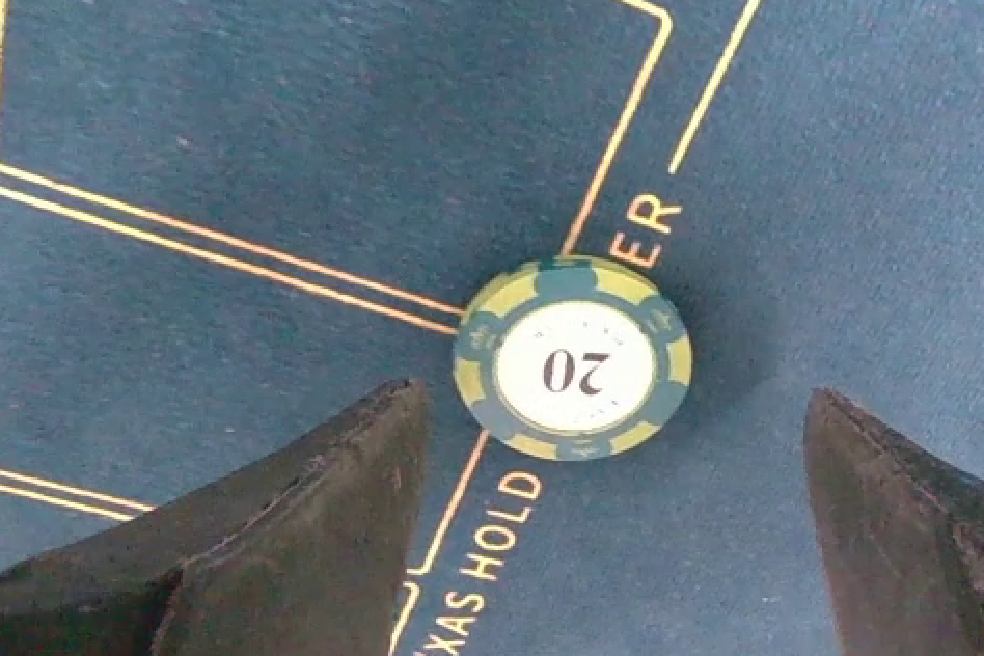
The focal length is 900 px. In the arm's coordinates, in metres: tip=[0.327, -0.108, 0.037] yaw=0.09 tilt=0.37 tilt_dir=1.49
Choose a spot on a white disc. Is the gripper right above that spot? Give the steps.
White disc: at (578, 351)
Spot straight below the gripper: (608, 379)
Error right in the image ≈ -0.004 m
Error up in the image ≈ 0.006 m
Image right, in the arm's axes = (cos(yaw), sin(yaw)) = (cos(0.09), sin(0.09)) = (0.996, 0.090)
Image up, in the arm's axes = (-sin(yaw), cos(yaw)) = (-0.090, 0.996)
Move = error right × image right + error up × image up = -0.004 × (0.996, 0.090) + 0.006 × (-0.090, 0.996) = (-0.005, 0.006) m
Goal = tip + move = (0.327, -0.108) + (-0.005, 0.006) = (0.322, -0.102) m
Distance to move = √((-0.005)² + 0.006²) = 0.008 m
Lined up (within 0.02 m)? 0.008 < 0.02, so yes
